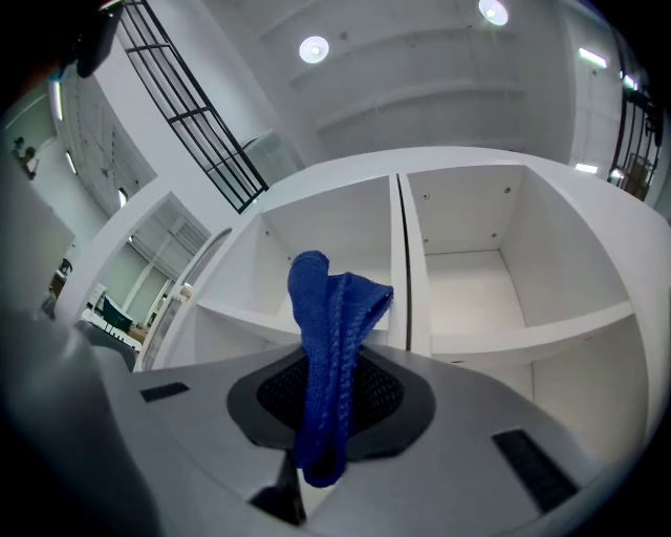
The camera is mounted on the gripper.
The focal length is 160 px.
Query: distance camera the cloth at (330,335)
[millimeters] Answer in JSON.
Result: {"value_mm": 79}
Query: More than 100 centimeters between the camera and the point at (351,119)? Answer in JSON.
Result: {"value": true}
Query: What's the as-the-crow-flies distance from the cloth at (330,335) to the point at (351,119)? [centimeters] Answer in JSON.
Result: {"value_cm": 389.6}
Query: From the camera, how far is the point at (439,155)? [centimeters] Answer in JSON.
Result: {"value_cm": 87.4}
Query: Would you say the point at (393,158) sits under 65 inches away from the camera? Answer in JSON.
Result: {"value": true}
